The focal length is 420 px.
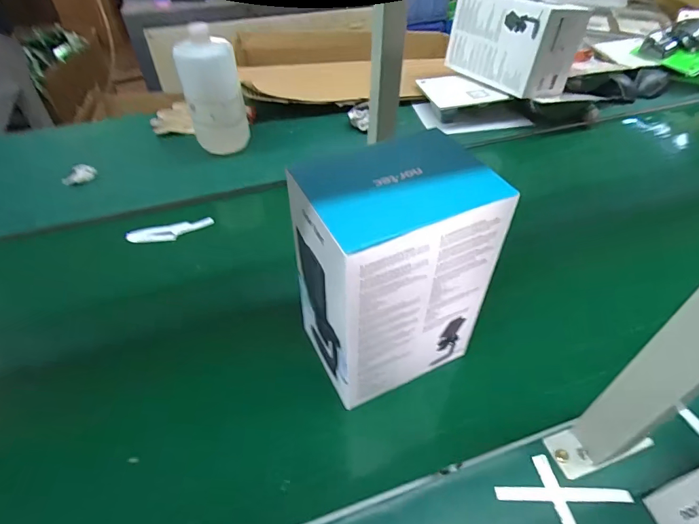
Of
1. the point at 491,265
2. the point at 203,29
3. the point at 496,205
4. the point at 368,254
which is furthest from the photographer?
the point at 203,29

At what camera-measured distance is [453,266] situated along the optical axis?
34.6 cm

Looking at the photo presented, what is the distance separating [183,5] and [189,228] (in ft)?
4.58

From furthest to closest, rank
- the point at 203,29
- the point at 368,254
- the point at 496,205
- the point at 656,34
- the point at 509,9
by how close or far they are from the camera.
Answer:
1. the point at 656,34
2. the point at 509,9
3. the point at 203,29
4. the point at 496,205
5. the point at 368,254

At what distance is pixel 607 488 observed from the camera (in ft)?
1.25

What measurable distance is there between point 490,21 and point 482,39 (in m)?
0.03

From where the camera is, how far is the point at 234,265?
24.82 inches

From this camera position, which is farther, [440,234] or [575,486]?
[575,486]

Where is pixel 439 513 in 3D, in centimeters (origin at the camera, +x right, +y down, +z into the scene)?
(8.0, 22.2, 37.2)

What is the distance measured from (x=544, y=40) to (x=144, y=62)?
1512mm

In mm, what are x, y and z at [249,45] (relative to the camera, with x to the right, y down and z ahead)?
(-313, -680, 1329)

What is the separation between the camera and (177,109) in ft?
3.00

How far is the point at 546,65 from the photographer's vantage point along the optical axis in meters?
0.79

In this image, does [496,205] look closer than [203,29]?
Yes

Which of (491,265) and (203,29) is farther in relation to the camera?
(203,29)

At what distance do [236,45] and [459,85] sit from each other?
0.77 m

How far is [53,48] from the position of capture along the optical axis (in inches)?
87.53

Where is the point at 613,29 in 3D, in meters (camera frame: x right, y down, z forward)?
(0.958, -0.845, 1.539)

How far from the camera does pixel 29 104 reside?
173.1cm

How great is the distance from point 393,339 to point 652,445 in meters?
0.28

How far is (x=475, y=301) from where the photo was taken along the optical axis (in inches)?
16.28

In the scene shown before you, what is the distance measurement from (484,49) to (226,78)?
0.52 meters

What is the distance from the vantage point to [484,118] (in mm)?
873
